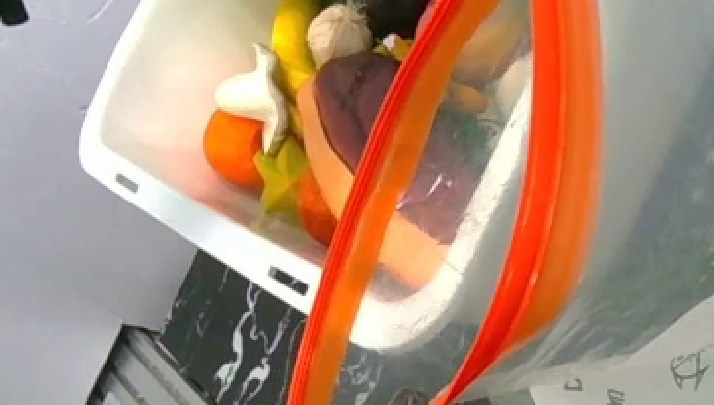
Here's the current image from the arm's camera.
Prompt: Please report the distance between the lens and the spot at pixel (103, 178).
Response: 63.3 centimetres

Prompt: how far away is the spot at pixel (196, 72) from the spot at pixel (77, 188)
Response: 16.2 centimetres

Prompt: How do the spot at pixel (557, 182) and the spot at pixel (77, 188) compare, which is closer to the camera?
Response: the spot at pixel (557, 182)

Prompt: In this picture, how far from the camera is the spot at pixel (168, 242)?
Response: 82.7 centimetres

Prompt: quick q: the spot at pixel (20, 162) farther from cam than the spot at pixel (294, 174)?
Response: yes

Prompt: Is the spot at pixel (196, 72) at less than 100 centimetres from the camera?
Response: yes

